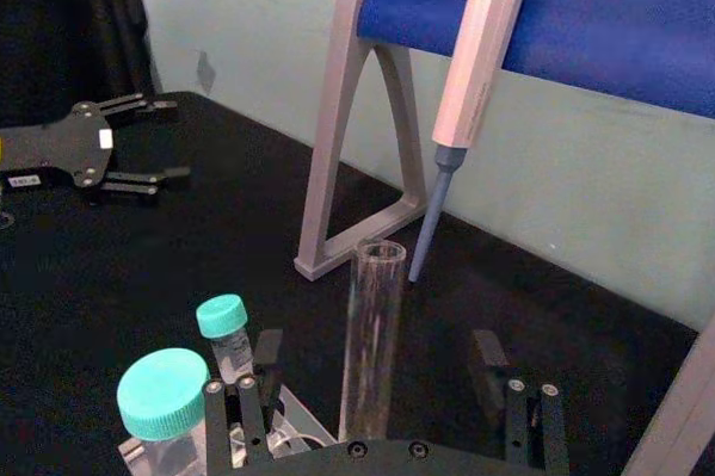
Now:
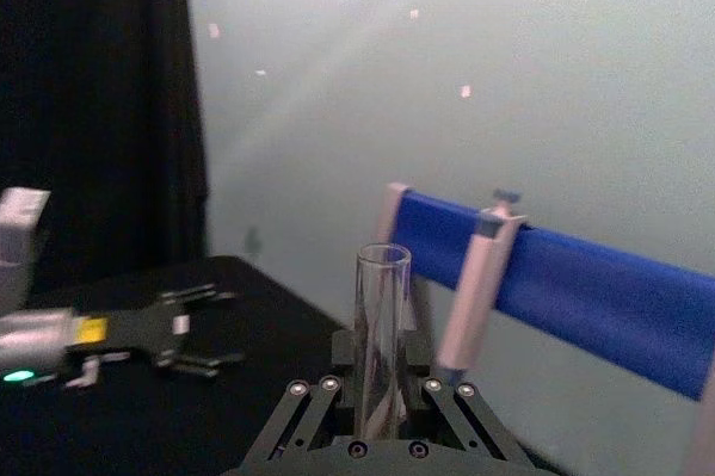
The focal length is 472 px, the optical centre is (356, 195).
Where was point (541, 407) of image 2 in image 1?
[541, 208]
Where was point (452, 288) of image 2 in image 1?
[445, 53]
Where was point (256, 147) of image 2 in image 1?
out of view
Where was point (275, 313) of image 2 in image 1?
[236, 142]
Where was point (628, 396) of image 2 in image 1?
[648, 182]
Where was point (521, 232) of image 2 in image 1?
out of view
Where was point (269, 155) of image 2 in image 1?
out of view
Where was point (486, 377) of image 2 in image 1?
[478, 183]
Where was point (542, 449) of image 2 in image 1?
[539, 252]
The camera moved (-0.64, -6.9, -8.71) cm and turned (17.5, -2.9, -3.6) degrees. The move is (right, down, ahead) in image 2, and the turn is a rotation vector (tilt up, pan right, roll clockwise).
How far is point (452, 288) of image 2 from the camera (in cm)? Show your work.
Match in image 1: (445, 53)
Lens distortion: small
Corrected for the turn = (445, 53) rotated by (-17.5, 2.9, 3.6) degrees = (470, 207)
Shift in y = 207 − 288 = -81 px
Pixels from centre = 207 − 195 = 12 px
Depth = (focal length × move down − pixels from centre × move ahead) / shift = (472 × (-6.9) − 12 × (-8.71)) / (-81) = (-3256.8 − (-104.52)) / (-81) = -3152.28 / (-81) = 38.9 cm
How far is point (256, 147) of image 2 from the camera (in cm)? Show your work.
Match in image 1: out of view, so can't triangulate
Depth ≈ 86.2 cm
